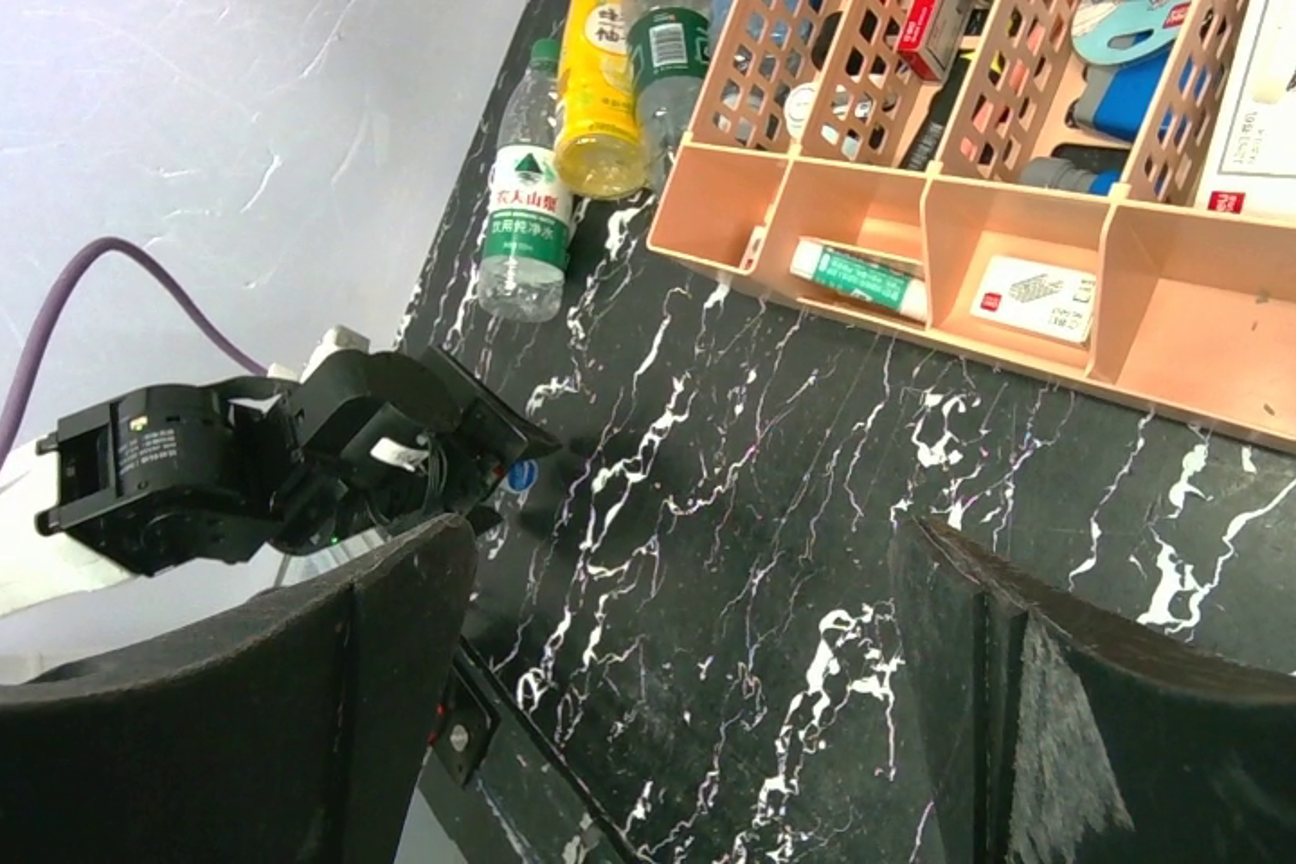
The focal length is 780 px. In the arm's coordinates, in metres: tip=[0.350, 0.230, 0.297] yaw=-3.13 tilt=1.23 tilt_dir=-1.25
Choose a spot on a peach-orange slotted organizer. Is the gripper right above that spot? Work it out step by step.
Peach-orange slotted organizer: pixel (1239, 297)
Where the gripper would land: (1084, 587)
Offset right in the image ≈ 0.078 m
Offset up in the image ≈ 0.120 m
Image right, in the arm's axes = (cos(yaw), sin(yaw)) = (cos(-3.13), sin(-3.13)) = (-1.000, -0.012)
Image up, in the arm's axes = (-sin(yaw), cos(yaw)) = (0.012, -1.000)
Move = offset right * image right + offset up * image up = 0.078 * (-1.000, -0.012) + 0.120 * (0.012, -1.000) = (-0.077, -0.121) m
Target = tip + move = (0.350, 0.230) + (-0.077, -0.121) = (0.273, 0.109) m
Distance to move = sqrt((-0.077)^2 + (-0.121)^2) = 0.143 m
Lined up (within 0.02 m)? 0.143 >= 0.02, so no
